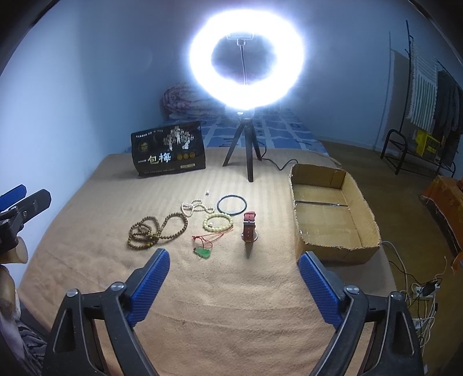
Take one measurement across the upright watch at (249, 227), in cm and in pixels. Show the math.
Actual size ≈ 5.7 cm
Endpoints: (249, 211), (249, 242)
Apparent size = 242 − 211 = 31 px
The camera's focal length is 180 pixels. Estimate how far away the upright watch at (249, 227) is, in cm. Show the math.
Depth = focal length × actual size ÷ apparent size = 180 × 5.7 ÷ 31 = 33.1 cm
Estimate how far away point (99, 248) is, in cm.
32.2
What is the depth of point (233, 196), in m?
0.450
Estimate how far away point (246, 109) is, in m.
0.439
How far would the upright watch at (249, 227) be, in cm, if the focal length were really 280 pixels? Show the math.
Depth = focal length × actual size ÷ apparent size = 280 × 5.7 ÷ 31 = 51.5 cm
